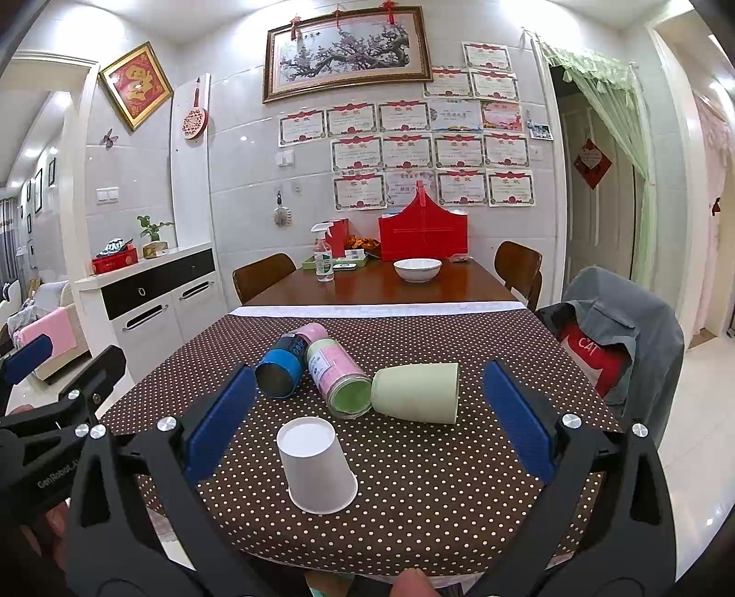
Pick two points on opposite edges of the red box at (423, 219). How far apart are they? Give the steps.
Real size ~ 41.9 cm
Edges: (378, 222), (467, 218)
Size in the image = sqrt((467 - 378)**2 + (222 - 218)**2) = 89 px
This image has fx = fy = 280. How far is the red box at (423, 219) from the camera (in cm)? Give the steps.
Distance from the camera = focal length * real size / size in the image = 280 * 41.9 / 89 = 131.8 cm
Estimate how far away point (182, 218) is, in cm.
160.8
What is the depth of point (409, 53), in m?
1.183
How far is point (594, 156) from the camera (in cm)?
159.1
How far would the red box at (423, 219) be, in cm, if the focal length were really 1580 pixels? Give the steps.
Distance from the camera = focal length * real size / size in the image = 1580 * 41.9 / 89 = 743.8 cm
